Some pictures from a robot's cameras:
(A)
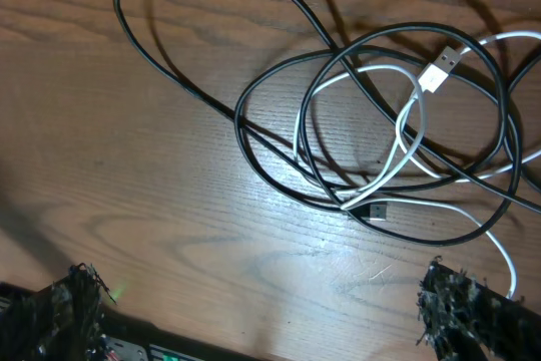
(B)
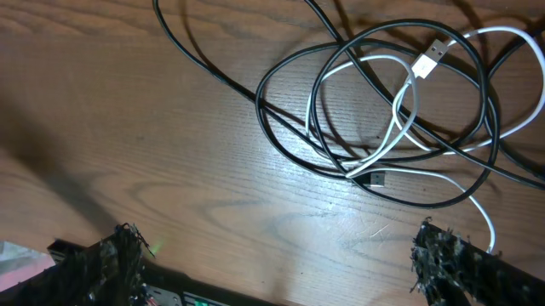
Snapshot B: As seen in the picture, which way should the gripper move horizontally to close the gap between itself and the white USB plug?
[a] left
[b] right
[b]
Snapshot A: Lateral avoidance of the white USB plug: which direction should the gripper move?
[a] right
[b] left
[b]
